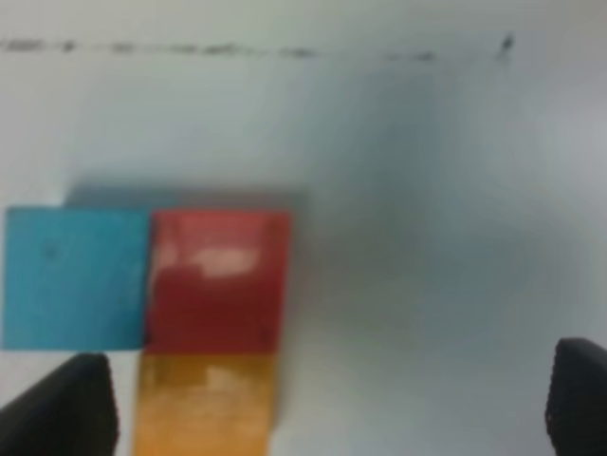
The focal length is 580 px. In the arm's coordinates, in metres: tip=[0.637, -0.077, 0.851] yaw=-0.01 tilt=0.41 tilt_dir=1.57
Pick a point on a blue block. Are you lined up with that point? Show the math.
Blue block: pixel (77, 261)
Spot straight below the gripper: (304, 312)
Error right in the picture: about -0.068 m
Error up in the picture: about 0.021 m
Picture right, in the arm's axes = (cos(yaw), sin(yaw)) = (cos(-0.01), sin(-0.01)) = (1.000, -0.010)
Picture up, in the arm's axes = (-sin(yaw), cos(yaw)) = (0.010, 1.000)
Move = error right * picture right + error up * picture up = -0.068 * (1.000, -0.010) + 0.021 * (0.010, 1.000) = (-0.068, 0.022) m
Goal = tip + move = (0.637, -0.077) + (-0.068, 0.022) = (0.569, -0.055) m
Length of the move = sqrt((-0.068)^2 + 0.022^2) = 0.071 m
Lined up (within 0.02 m)? 0.071 >= 0.02, so no
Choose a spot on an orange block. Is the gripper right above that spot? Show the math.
Orange block: pixel (205, 404)
Spot straight below the gripper: (304, 312)
Error right in the picture: about -0.032 m
Error up in the picture: about -0.024 m
Picture right, in the arm's axes = (cos(yaw), sin(yaw)) = (cos(-0.01), sin(-0.01)) = (1.000, -0.010)
Picture up, in the arm's axes = (-sin(yaw), cos(yaw)) = (0.010, 1.000)
Move = error right * picture right + error up * picture up = -0.032 * (1.000, -0.010) + (-0.024) * (0.010, 1.000) = (-0.032, -0.024) m
Goal = tip + move = (0.637, -0.077) + (-0.032, -0.024) = (0.605, -0.101) m
Length of the move = sqrt((-0.032)^2 + (-0.024)^2) = 0.040 m
Lined up (within 0.02 m)? 0.040 >= 0.02, so no
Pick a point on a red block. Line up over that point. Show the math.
Red block: pixel (218, 273)
Spot straight below the gripper: (304, 312)
Error right in the picture: about -0.027 m
Error up in the picture: about 0.017 m
Picture right, in the arm's axes = (cos(yaw), sin(yaw)) = (cos(-0.01), sin(-0.01)) = (1.000, -0.010)
Picture up, in the arm's axes = (-sin(yaw), cos(yaw)) = (0.010, 1.000)
Move = error right * picture right + error up * picture up = -0.027 * (1.000, -0.010) + 0.017 * (0.010, 1.000) = (-0.027, 0.017) m
Goal = tip + move = (0.637, -0.077) + (-0.027, 0.017) = (0.610, -0.060) m
Length of the move = sqrt((-0.027)^2 + 0.017^2) = 0.032 m
Lined up to begin with (within 0.02 m)? 0.032 >= 0.02, so no
